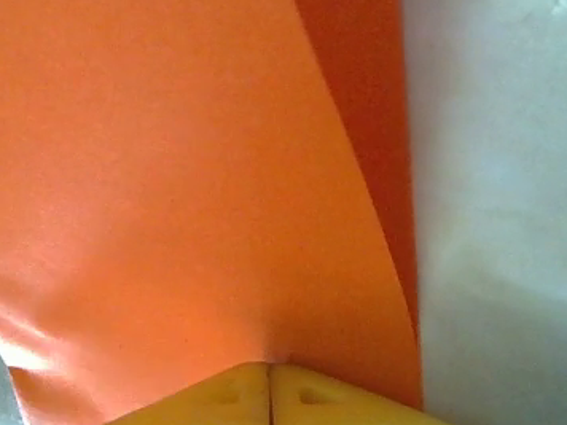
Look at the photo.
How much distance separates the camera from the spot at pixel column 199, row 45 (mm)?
76 mm

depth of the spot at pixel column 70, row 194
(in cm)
10.5 cm

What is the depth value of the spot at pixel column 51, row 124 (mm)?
99 mm

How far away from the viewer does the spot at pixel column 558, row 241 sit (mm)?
64 mm

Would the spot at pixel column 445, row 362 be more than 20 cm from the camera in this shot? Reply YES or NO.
NO

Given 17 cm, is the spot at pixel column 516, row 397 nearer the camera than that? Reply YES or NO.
YES

